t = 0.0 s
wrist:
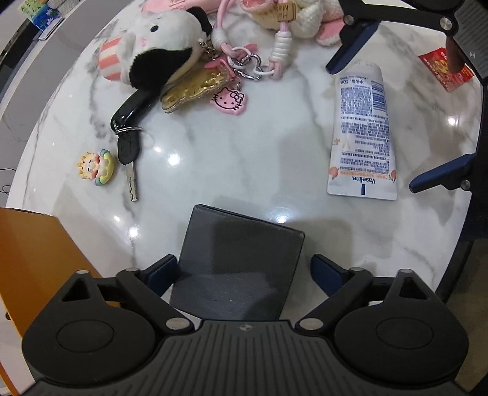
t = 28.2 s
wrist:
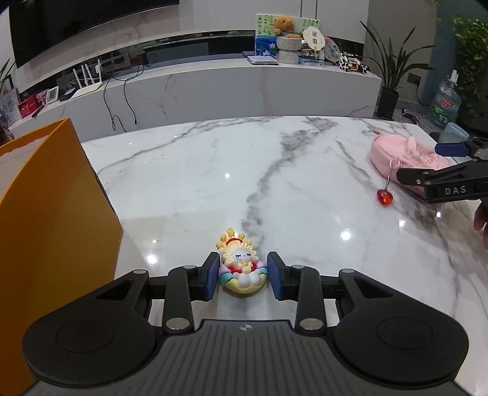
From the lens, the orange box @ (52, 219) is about 9 centimeters away.
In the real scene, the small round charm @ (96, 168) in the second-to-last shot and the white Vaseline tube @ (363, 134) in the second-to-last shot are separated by 23 centimeters, point to point.
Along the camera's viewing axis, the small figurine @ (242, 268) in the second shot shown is 14 centimeters out.
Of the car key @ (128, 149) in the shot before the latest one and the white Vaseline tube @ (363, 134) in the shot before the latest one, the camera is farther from the car key.
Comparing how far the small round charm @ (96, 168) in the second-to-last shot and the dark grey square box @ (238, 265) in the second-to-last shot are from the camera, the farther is the small round charm.
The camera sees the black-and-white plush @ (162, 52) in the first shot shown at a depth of 14 centimeters.
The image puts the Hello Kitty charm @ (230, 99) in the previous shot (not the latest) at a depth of 18 centimeters.
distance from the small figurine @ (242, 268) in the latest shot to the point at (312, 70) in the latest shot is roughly 123 centimeters
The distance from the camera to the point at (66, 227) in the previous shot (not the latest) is 20 centimeters.
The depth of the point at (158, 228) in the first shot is 18 centimeters.
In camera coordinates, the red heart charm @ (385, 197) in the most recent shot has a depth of 21 centimeters.
